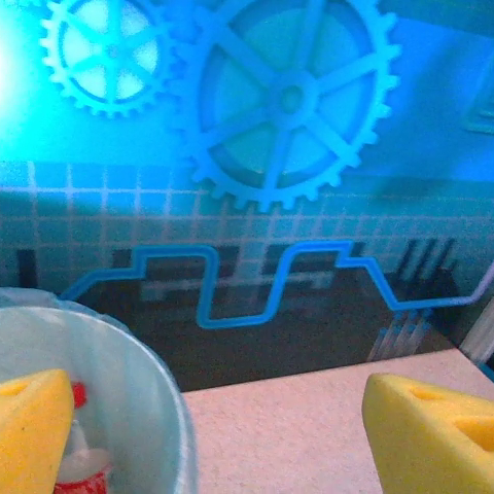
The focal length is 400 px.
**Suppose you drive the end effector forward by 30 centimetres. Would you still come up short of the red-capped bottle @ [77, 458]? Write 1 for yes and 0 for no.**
0

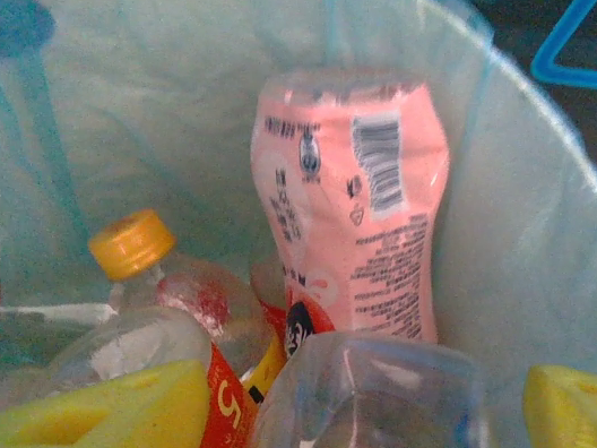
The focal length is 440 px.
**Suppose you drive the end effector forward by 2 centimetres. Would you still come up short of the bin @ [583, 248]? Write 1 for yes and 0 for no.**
1

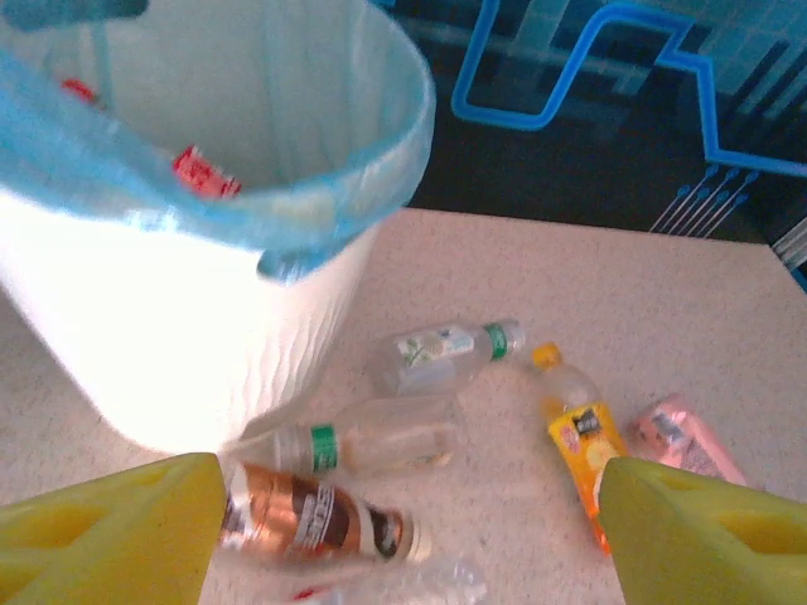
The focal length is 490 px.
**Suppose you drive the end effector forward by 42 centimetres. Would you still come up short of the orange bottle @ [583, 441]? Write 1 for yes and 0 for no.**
0

